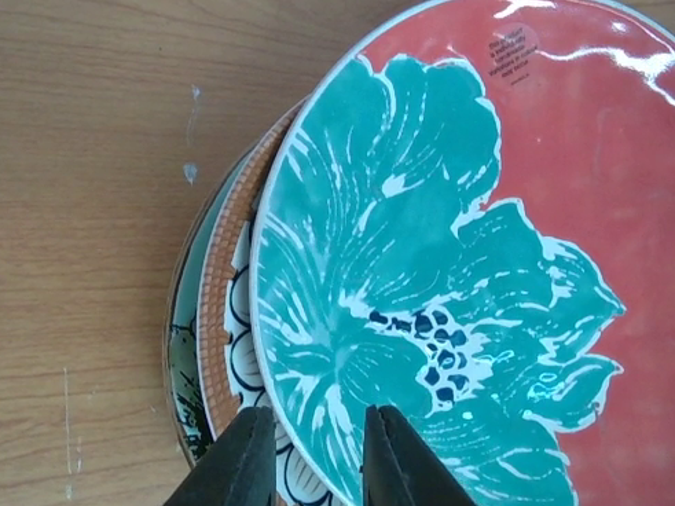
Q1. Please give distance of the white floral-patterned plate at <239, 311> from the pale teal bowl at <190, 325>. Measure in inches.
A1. Approximately 0.8 inches

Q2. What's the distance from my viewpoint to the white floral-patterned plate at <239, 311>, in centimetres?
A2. Approximately 17.6 centimetres

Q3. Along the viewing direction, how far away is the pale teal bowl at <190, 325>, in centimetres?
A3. Approximately 18.1 centimetres

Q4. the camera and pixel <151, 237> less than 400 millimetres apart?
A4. Yes

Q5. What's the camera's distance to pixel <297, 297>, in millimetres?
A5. Approximately 186 millimetres

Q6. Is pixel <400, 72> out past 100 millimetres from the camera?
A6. Yes

